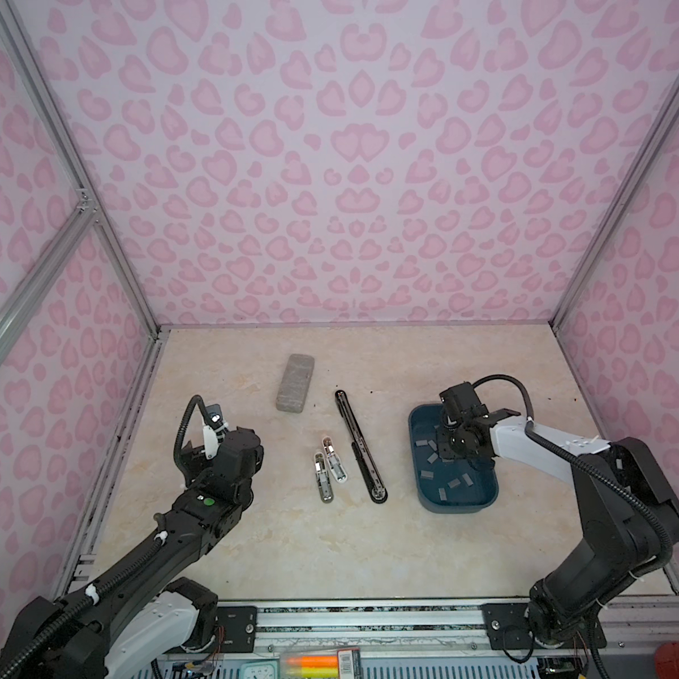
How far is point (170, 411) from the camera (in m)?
1.060
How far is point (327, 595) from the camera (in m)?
0.786
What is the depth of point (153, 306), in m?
1.216
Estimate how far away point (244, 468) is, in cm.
65.1
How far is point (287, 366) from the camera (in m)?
1.108
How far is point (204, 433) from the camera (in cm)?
73.4
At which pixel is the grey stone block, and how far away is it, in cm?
(293, 390), 105.1 cm
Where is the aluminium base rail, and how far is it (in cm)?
(237, 626), 74.9 cm
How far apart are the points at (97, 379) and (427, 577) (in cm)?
85.2
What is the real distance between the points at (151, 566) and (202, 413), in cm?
23.6
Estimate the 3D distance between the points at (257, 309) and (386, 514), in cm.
67.1
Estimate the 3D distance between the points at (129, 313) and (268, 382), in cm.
43.7
